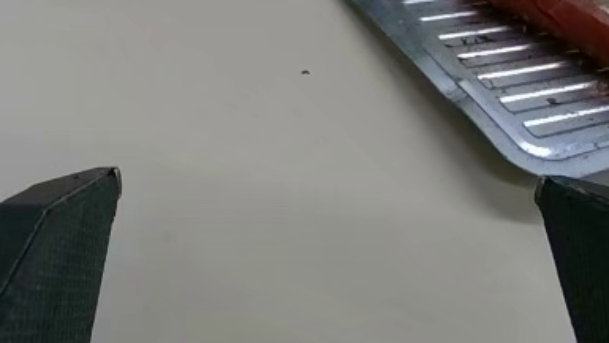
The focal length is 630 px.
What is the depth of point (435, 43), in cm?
22.1
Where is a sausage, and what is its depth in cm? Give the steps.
Position in the image: (557, 11)
Endpoints: (573, 43), (594, 4)
Size in the image = sqrt((594 - 573)^2 + (43 - 4)^2) = 44 px
Real size: about 1.6 cm
Distance from the camera = focal length * real size / size in the image = 630 * 1.6 / 44 = 22.9 cm
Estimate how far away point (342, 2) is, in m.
0.24
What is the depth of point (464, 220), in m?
0.17
